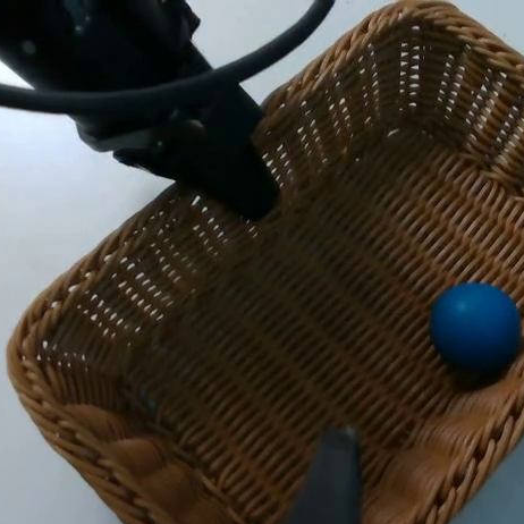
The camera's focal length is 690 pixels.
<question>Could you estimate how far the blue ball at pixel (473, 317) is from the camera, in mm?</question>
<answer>336 mm.</answer>
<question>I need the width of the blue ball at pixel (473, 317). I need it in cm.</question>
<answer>4.4 cm.</answer>
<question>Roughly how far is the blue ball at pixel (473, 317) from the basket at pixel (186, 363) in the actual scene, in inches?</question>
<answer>6.0 in.</answer>
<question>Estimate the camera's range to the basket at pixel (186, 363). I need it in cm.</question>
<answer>37.0 cm.</answer>
